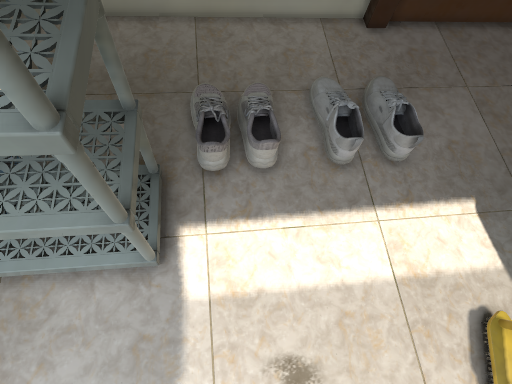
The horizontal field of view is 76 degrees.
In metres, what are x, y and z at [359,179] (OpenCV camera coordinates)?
(0.257, -0.031, 0.816)

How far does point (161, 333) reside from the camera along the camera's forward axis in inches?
24.67

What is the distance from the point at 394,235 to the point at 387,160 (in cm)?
20.4

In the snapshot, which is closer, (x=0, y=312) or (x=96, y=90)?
(x=0, y=312)

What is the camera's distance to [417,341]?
2.181 ft

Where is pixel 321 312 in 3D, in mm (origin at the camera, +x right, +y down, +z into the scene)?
(134, 246, 671)

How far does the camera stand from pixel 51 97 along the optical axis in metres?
0.273

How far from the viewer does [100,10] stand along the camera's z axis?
0.380 meters

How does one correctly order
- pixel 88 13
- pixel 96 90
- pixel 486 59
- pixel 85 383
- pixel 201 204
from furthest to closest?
pixel 486 59
pixel 96 90
pixel 201 204
pixel 85 383
pixel 88 13

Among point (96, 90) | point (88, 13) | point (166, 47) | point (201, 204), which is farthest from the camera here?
point (166, 47)

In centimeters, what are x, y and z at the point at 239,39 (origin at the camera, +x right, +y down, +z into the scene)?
(-5.0, -45.8, 98.8)

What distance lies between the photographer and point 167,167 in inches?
30.71

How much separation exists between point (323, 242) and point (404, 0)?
2.699 ft

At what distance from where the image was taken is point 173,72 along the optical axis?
90.8 centimetres

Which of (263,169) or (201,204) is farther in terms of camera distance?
(263,169)

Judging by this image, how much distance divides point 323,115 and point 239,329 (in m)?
0.548

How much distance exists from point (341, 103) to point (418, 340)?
0.541 m

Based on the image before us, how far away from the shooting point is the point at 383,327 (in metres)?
0.670

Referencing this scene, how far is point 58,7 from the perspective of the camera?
32.1 centimetres

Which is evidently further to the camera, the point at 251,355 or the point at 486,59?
the point at 486,59

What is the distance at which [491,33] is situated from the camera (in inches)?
43.93

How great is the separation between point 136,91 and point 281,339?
70.1cm

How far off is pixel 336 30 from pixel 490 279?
32.32 inches
